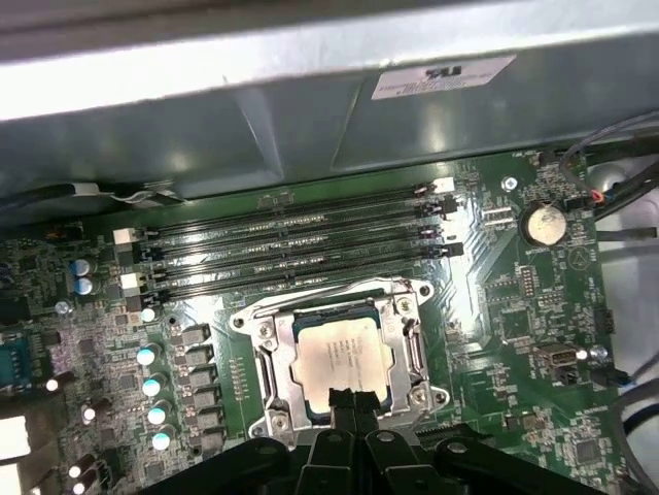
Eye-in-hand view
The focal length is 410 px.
In this image, the depth of the socket at <269, 351> is roughly 203 mm.
From where the picture was taken, pixel <470, 104> is about 121 mm away.
Judging by eye, pixel <640, 333> is 232 mm from the camera.
Pixel <157, 300> sits 190 mm from the camera.
